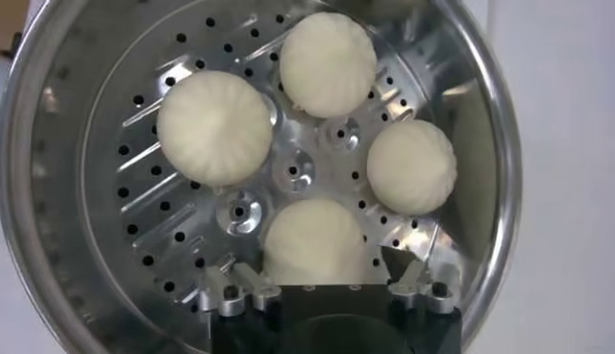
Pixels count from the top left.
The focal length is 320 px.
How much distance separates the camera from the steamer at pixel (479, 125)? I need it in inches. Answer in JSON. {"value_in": 9.6}
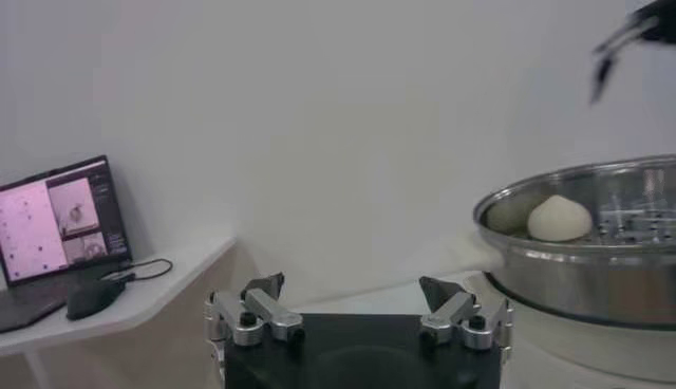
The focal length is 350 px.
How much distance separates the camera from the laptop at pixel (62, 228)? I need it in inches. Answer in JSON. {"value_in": 32.4}
